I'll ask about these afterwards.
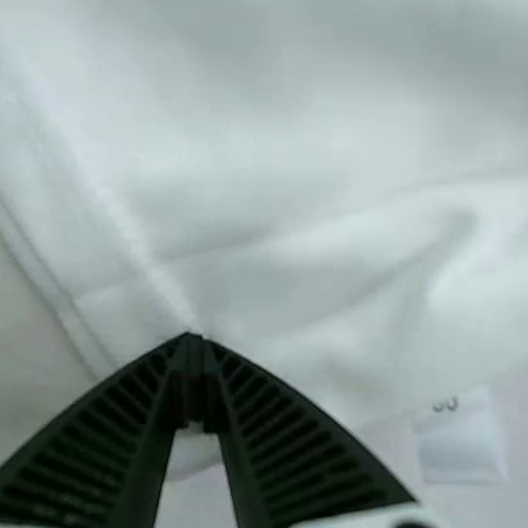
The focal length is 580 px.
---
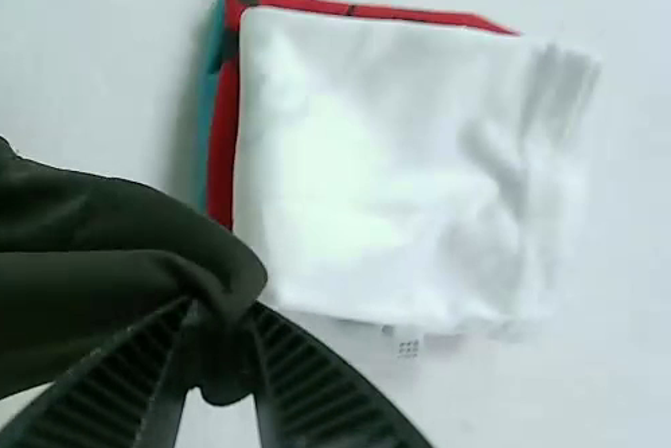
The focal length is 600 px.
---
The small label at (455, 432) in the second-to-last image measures 19 mm across.
